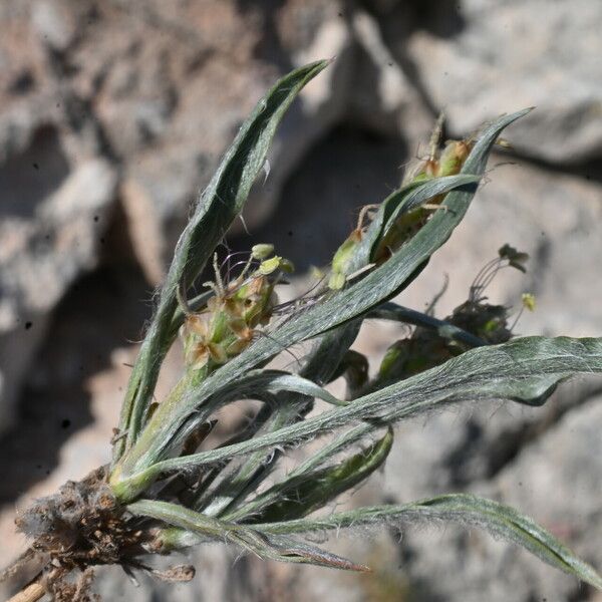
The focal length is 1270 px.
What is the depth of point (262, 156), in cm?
11.2
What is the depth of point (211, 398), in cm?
11.0
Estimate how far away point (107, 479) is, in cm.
11.4
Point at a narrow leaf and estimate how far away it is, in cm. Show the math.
Position in the image: (323, 309)
Endpoints: (118, 478), (525, 113)
Size in pixels = sqrt((525 - 118)^2 + (478 - 113)^2) = 547 px
True size ≈ 4.6 cm
Depth = focal length * true size / size in pixels = 1270 * 4.6 / 547 = 10.7 cm
